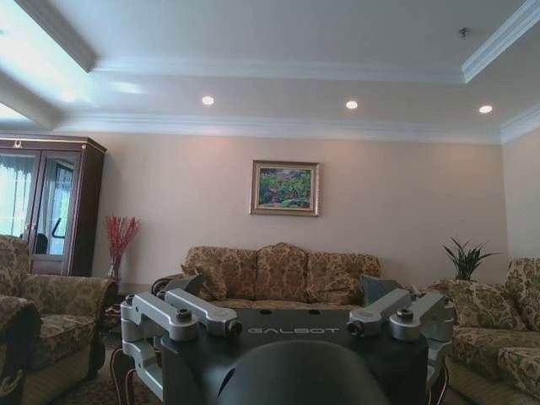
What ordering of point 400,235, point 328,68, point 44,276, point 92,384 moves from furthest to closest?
point 400,235 → point 328,68 → point 44,276 → point 92,384

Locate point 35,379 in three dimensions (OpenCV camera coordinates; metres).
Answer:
(-1.185, 0.897, 1.687)

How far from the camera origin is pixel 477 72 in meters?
2.82

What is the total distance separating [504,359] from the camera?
5.682 feet

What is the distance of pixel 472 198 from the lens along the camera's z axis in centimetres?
384.0

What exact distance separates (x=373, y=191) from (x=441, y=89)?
1.27 m

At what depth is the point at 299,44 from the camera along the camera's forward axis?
2.73m

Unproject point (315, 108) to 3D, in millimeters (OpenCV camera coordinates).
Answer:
(563, -1081, 3696)

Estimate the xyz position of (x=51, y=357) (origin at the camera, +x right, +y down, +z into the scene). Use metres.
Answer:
(-1.137, 0.809, 1.739)

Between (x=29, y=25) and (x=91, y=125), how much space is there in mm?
1641

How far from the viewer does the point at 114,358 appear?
160.8 centimetres

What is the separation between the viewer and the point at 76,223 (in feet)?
11.35

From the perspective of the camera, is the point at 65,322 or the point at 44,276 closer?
the point at 65,322

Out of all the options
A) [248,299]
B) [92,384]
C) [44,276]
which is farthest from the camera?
[248,299]

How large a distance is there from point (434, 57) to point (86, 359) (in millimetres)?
3575

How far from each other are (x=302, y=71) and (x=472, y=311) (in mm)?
2381

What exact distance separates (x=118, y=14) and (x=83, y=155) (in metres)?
1.67

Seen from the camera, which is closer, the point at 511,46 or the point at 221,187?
the point at 511,46

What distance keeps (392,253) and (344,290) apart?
91.8 cm

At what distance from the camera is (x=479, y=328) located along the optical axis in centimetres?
218.7

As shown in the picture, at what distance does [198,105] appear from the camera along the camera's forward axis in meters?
3.71

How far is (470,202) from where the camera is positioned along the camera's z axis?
3.83 metres

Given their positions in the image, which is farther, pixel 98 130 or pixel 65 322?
pixel 98 130
